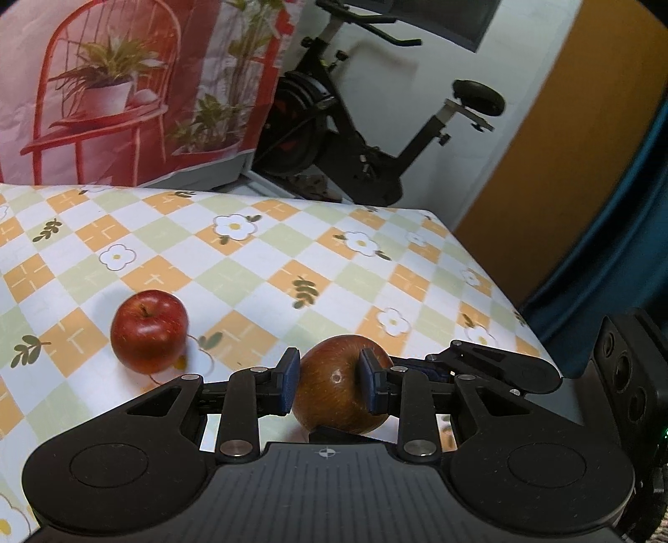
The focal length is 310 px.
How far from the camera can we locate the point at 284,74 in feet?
3.647

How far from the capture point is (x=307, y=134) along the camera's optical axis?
121.7cm

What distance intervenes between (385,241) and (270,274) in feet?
0.691

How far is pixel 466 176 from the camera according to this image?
4.142 feet

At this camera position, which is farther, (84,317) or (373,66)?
(373,66)

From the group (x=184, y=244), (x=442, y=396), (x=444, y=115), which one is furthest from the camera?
(x=444, y=115)

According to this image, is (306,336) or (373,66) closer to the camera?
(306,336)

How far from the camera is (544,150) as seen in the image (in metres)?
0.614

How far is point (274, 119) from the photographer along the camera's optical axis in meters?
1.234

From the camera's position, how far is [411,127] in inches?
49.33

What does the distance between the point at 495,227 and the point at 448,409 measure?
33.09 inches

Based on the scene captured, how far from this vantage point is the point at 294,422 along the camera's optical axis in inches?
9.35

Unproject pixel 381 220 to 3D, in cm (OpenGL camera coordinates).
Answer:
(9.4, 10.9, -53.2)

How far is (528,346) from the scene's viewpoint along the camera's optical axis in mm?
411

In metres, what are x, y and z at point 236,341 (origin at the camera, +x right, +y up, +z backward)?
(-0.084, -0.053, -0.274)

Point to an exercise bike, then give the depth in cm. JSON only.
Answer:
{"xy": [379, 175], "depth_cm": 117.0}

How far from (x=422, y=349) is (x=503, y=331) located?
17.6 centimetres

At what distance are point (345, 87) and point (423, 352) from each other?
1.398 m
